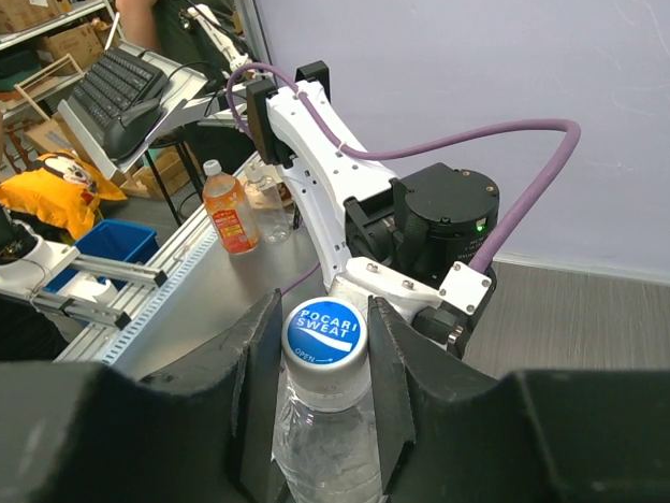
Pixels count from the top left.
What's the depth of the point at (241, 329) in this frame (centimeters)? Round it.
10 centimeters or so.
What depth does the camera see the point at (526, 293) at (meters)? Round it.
The depth is 0.71 meters.
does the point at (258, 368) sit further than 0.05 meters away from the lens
yes
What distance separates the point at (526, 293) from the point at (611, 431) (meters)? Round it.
roughly 0.75 meters
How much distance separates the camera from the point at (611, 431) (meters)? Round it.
I'd say 0.03 meters.
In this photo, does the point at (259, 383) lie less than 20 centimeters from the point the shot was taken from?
yes
